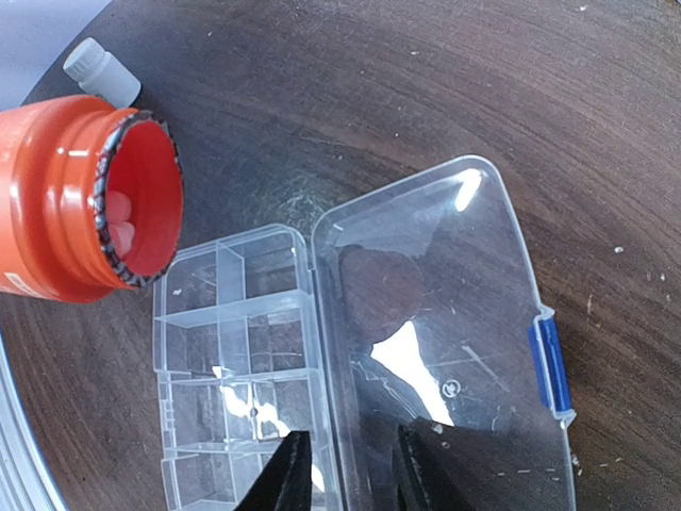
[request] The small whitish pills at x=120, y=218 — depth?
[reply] Approximately 2.6 in.
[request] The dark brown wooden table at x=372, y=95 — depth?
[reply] Approximately 6.2 in.
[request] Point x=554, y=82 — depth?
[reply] Approximately 5.3 in.
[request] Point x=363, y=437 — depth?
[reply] Approximately 4.3 in.
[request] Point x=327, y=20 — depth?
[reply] Approximately 7.4 in.
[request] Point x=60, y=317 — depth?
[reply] Approximately 6.7 in.
